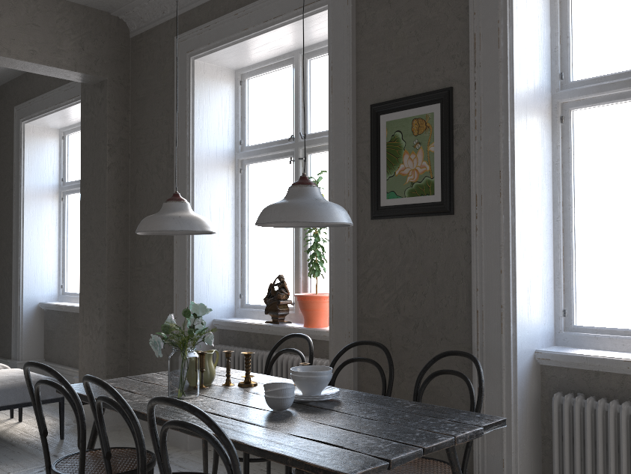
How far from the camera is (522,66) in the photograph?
3.02 metres

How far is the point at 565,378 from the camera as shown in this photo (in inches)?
117

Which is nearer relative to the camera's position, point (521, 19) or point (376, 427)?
point (376, 427)

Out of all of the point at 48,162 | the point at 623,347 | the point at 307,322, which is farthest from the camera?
the point at 48,162

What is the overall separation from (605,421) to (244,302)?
2800 millimetres

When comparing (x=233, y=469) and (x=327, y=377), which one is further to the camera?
(x=327, y=377)

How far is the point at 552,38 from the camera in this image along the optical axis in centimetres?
322

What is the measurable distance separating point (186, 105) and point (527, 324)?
2.93 meters

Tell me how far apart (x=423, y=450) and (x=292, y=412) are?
66 centimetres

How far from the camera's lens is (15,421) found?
5.57 m

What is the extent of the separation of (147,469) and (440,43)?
2394 mm

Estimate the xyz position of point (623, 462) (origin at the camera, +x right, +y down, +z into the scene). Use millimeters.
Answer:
(1261, 924, 2679)

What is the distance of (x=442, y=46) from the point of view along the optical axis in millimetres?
3245

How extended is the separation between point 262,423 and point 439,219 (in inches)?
54.2

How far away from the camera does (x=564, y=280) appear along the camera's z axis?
317 cm

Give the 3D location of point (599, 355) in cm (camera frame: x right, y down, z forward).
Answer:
(123, 51, 284)

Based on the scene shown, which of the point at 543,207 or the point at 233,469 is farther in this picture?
the point at 543,207

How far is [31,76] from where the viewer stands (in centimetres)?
689

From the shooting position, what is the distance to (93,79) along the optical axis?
532 cm

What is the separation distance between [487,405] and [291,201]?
53.3 inches

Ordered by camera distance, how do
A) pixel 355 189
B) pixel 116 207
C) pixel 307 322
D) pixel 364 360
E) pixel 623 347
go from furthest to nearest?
pixel 116 207
pixel 307 322
pixel 355 189
pixel 364 360
pixel 623 347

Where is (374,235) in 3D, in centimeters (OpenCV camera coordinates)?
(32, -1, 353)

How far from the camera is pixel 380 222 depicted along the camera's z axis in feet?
11.5
